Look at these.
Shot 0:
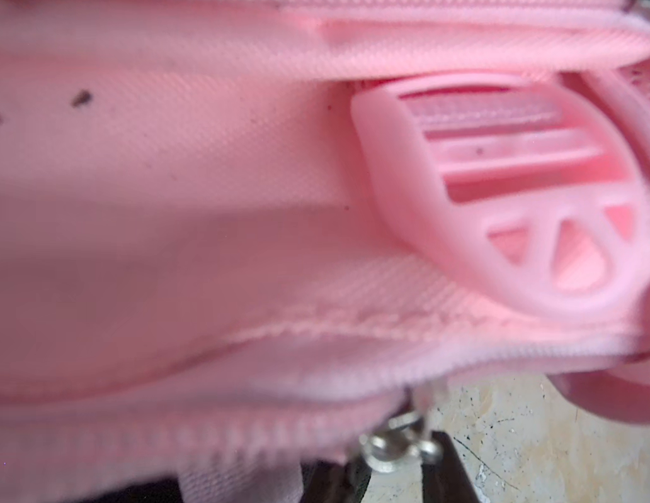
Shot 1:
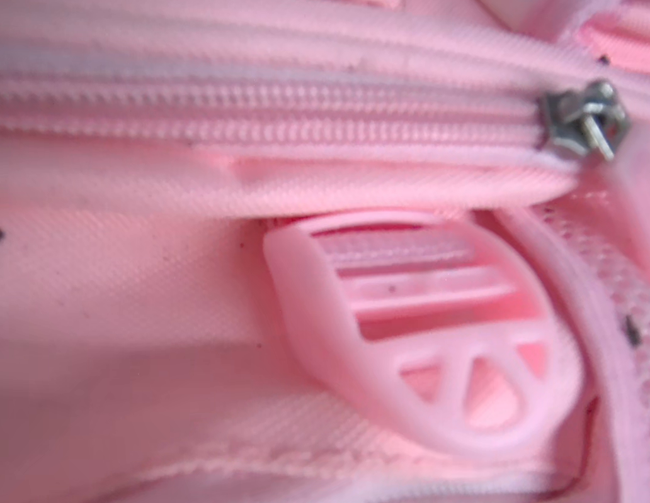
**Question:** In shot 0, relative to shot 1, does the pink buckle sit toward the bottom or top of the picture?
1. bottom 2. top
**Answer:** 2. top

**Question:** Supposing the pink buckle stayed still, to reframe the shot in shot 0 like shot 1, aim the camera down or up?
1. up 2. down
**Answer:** 1. up

